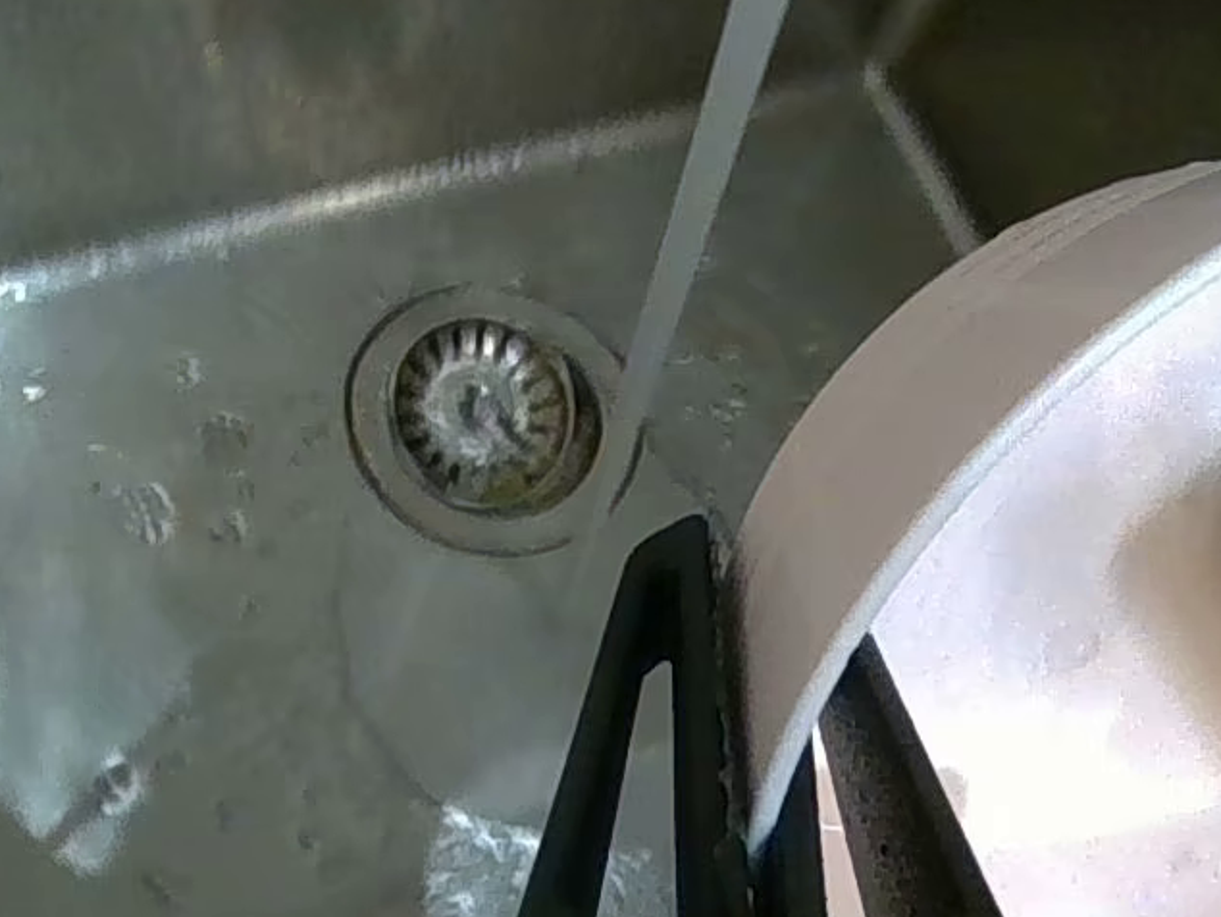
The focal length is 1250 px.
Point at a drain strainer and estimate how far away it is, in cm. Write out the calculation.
Pixel: (478, 390)
Opposite edges: (350, 374), (594, 458)
Span in pixels = √((594 - 350)² + (458 - 374)²) = 258 px
Real span ≈ 10.4 cm
Distance = focal length · real span / span in pixels = 1250 · 10.4 / 258 = 50.4 cm
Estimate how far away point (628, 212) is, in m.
0.541
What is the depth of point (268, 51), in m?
0.428
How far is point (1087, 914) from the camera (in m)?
0.170
